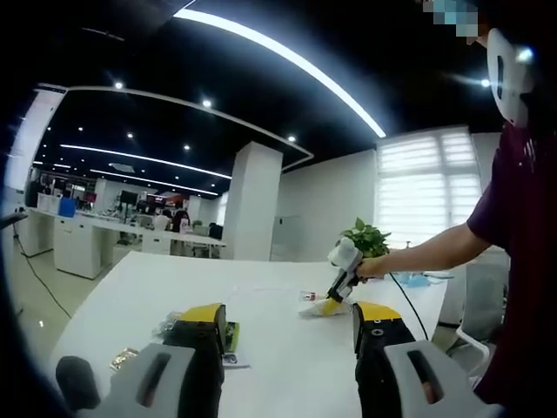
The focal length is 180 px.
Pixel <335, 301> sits 1.4 ft from the camera.
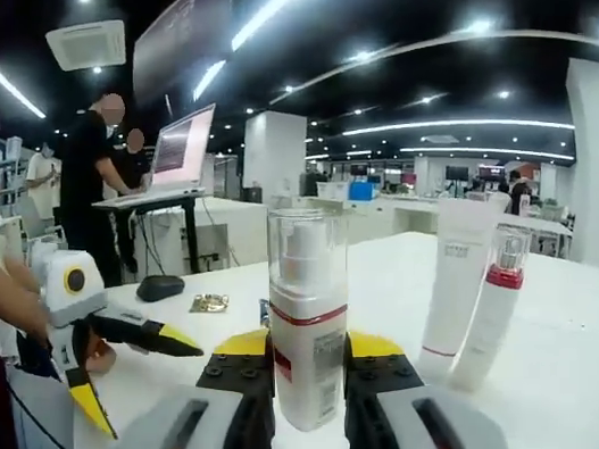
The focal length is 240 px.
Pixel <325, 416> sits 0.3 ft from the camera.
